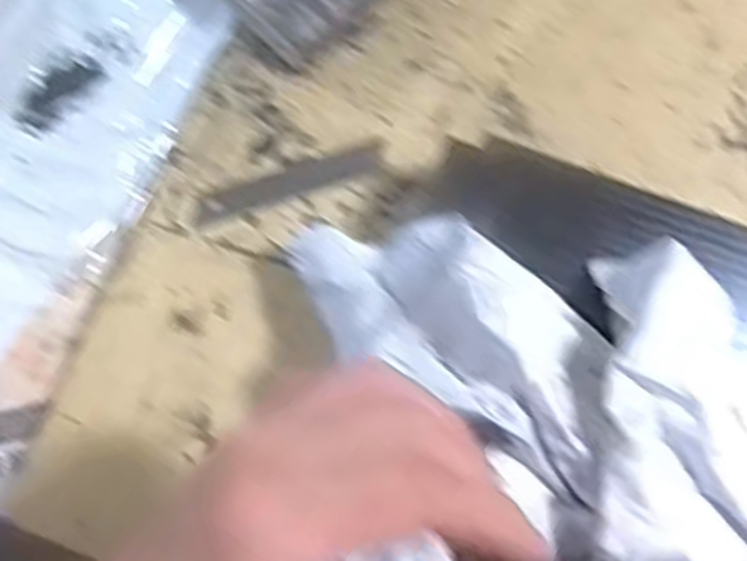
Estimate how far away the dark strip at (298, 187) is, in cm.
47.6
